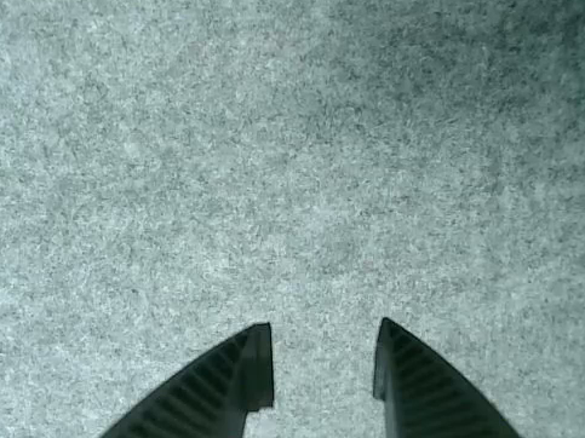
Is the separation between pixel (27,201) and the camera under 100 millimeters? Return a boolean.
false
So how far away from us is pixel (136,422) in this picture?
95 millimeters
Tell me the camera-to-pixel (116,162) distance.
218 millimeters
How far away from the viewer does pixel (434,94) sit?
198 millimeters
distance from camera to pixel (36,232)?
229 millimeters
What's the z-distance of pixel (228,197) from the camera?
216 millimeters
